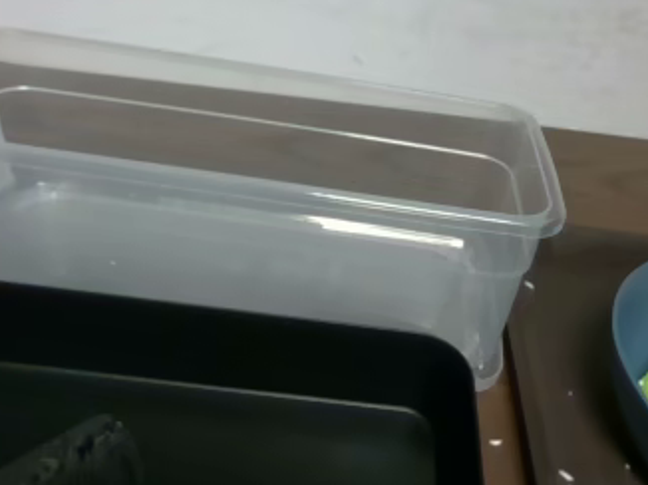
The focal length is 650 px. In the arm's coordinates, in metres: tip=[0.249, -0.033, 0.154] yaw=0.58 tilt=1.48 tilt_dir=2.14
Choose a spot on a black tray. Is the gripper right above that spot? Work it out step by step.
Black tray: at (299, 418)
Going straight down, the gripper lands: below the image
Gap right in the image ~ -0.026 m
Gap up in the image ~ 0.139 m
Image right, in the arm's axes = (cos(yaw), sin(yaw)) = (cos(0.58), sin(0.58)) = (0.836, 0.548)
Image up, in the arm's axes = (-sin(yaw), cos(yaw)) = (-0.548, 0.836)
Move = gap right * image right + gap up * image up = -0.026 * (0.836, 0.548) + 0.139 * (-0.548, 0.836) = (-0.098, 0.102) m
Goal = tip + move = (0.249, -0.033) + (-0.098, 0.102) = (0.151, 0.069) m
Length of the move = sqrt((-0.098)**2 + 0.102**2) = 0.141 m
Lined up (within 0.02 m)? 0.141 >= 0.02, so no
